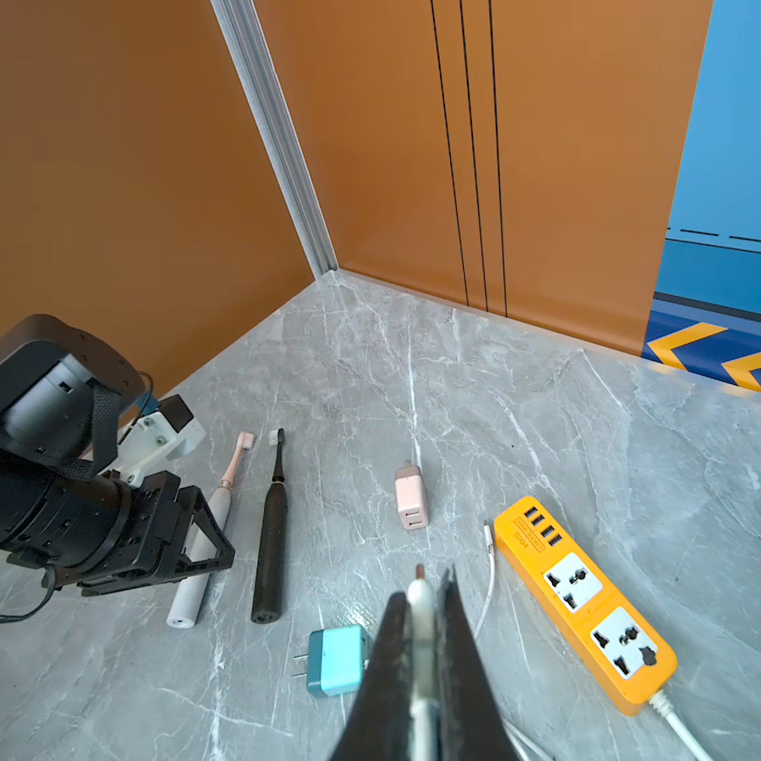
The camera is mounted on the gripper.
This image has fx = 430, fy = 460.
Question: Is the fingertip distance to the teal adapter shorter than 20 centimeters? True or false?
Answer: false

Question: What lateral offset do the fingertips have to make up to be aligned with the black toothbrush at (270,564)? Tell me briefly.
Answer: Around 15.3 centimeters left.

Question: Quick one: lateral offset from the jaws to the orange power strip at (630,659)? Tell me briefly.
Answer: My estimate is 14.5 centimeters right.

Question: Please report the distance between the lens and the orange power strip. Tell me briefly.
Answer: Looks like 30.4 centimeters.

Question: How far ahead, along the approach direction, is the black toothbrush from the gripper fingers? Tell me briefly.
Answer: Around 23.0 centimeters forward.

